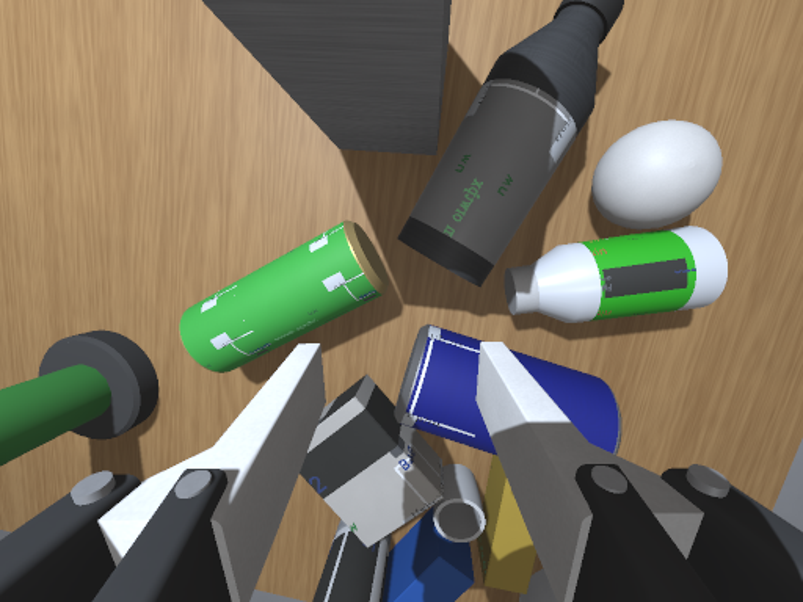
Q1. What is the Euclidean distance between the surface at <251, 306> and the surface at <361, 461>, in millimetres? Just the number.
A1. 126

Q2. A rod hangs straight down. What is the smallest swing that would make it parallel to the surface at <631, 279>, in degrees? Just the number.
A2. 86

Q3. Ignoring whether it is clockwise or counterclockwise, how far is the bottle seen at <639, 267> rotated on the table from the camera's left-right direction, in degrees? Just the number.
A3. 9

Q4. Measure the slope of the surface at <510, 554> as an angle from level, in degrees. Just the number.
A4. 0

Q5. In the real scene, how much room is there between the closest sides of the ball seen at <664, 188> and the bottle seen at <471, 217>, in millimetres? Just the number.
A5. 20

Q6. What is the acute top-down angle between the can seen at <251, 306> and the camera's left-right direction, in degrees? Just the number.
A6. 27

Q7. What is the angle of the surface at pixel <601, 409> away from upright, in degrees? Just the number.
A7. 47

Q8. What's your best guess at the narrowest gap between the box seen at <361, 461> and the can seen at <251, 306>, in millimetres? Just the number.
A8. 51

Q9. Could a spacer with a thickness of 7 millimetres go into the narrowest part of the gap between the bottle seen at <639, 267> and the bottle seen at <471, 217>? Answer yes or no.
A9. yes

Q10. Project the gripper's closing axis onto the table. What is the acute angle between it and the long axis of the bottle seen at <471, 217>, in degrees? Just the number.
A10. 60

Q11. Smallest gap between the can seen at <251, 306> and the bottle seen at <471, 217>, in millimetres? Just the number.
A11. 20

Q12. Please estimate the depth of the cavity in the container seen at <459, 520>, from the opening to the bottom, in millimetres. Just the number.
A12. 34

